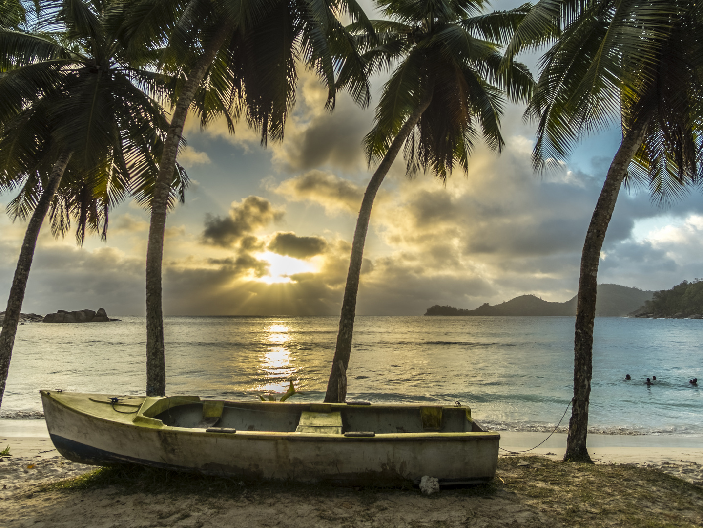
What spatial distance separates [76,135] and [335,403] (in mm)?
6473

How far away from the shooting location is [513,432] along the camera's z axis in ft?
37.6

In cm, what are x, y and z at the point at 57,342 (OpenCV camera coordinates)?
(-2989, 796, 4155)

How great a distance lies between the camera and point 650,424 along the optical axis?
13.5 metres

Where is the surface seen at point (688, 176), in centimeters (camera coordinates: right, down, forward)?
(605, -158, 839)

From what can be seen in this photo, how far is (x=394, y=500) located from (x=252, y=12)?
793 centimetres

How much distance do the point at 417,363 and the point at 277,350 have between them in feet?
51.4

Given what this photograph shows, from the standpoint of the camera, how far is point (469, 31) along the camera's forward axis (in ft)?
34.4

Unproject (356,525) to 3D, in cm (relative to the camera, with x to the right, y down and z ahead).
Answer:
(3, 253, 421)

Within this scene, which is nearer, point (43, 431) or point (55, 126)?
point (55, 126)

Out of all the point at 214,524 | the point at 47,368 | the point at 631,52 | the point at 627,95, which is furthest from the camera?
the point at 47,368

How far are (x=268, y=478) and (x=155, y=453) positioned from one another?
1.38 m

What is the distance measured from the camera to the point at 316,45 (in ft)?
25.8

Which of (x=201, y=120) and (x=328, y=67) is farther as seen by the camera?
(x=201, y=120)

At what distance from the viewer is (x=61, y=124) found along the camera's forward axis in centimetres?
756

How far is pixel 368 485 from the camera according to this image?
16.1 ft

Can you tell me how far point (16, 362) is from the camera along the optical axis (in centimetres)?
2590

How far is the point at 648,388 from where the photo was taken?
20130 mm

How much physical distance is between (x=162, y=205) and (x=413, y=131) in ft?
22.5

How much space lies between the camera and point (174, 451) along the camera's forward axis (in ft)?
15.8

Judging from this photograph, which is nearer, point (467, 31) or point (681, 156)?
point (681, 156)

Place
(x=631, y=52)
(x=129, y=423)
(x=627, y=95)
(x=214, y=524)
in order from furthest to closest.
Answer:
1. (x=627, y=95)
2. (x=631, y=52)
3. (x=129, y=423)
4. (x=214, y=524)

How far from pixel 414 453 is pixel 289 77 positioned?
7273 millimetres
